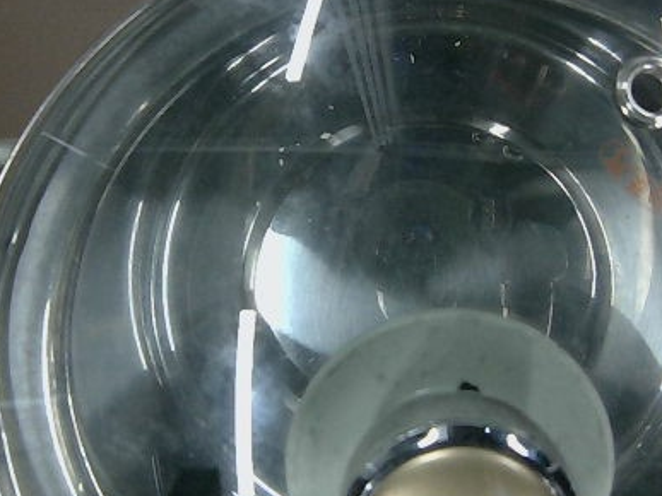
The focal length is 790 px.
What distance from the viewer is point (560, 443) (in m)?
0.15

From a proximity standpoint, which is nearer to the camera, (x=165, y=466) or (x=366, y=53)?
(x=366, y=53)

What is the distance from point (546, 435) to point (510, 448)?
0.042ft

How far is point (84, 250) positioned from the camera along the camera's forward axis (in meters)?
0.20

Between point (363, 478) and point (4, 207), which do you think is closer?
point (363, 478)

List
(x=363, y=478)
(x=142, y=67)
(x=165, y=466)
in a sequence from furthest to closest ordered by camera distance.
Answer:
(x=165, y=466), (x=142, y=67), (x=363, y=478)

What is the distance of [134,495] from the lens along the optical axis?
21.6 centimetres

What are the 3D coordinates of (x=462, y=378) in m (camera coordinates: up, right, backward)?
(-0.025, 0.025, -0.153)

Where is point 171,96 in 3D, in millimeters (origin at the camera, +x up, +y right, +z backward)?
(36, -38, -190)

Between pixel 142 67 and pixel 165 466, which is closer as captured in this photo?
pixel 142 67

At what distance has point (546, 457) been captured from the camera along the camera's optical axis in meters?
0.14

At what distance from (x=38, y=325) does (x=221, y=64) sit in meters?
0.08

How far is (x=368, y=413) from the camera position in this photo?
0.512ft

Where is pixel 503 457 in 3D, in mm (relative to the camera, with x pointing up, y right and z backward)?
(-36, 30, -138)

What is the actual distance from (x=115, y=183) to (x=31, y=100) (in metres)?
0.15

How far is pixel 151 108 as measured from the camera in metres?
0.19

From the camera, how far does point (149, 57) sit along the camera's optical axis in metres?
0.18

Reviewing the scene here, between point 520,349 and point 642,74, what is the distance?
0.08 meters

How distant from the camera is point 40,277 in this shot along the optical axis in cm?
19.6

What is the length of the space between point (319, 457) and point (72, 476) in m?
0.08

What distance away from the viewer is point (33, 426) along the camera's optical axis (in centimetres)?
20.4

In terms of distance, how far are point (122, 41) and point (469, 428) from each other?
11.3cm

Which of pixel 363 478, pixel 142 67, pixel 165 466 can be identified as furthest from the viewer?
pixel 165 466
